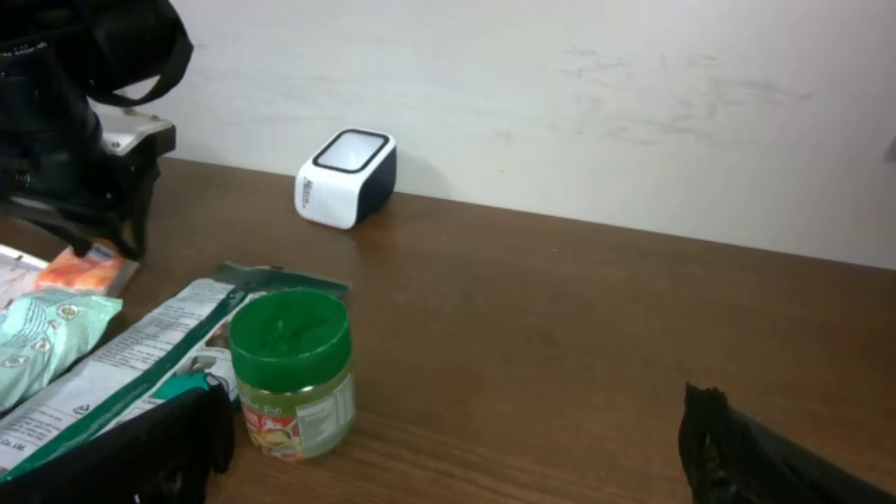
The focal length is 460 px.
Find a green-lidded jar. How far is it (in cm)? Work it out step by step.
Pixel: (290, 333)
Opposite edges: (284, 292), (306, 458)
Apparent size = sqrt((306 - 284)**2 + (458 - 292)**2) = 167 px
Physical size ~ 9.9 cm
Depth = focal length * physical size / apparent size = 460 * 9.9 / 167 = 27.3 cm
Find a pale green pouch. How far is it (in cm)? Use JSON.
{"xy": [53, 321], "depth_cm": 30.7}
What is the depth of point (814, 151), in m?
0.516
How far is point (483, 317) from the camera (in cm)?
41.3
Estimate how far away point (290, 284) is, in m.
0.418
